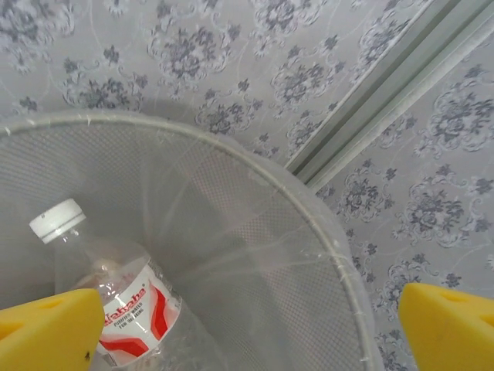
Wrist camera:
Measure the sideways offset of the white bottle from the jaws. Left 6.9 centimetres.
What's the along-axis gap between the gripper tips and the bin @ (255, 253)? Around 14.4 centimetres.
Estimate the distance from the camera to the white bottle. Around 21.1 centimetres.
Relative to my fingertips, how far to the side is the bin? Right 0.6 centimetres.
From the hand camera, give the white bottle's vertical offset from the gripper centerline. Down 11.1 centimetres.
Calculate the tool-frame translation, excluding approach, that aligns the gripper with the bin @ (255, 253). Right 0.6 centimetres and down 9.3 centimetres.
